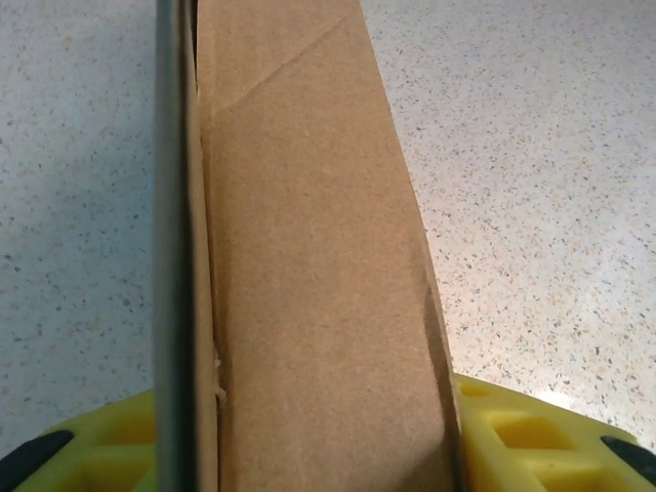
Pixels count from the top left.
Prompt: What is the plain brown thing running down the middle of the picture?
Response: It looks like a piece of cardboard packaging, probably a cardboard box.

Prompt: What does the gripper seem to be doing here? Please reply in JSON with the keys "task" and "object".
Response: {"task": "grasping or holding, or about to grasp", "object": "brown cardboard item, likely a box"}

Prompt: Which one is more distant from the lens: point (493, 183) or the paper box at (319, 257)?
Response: point (493, 183)

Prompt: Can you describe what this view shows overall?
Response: A brown cardboard object, likely a box, fills the middle of a close-up view over a pale, speckled surface. Yellow gripper fingers with dark tips show at the bottom left and bottom right, on either side of the cardboard.

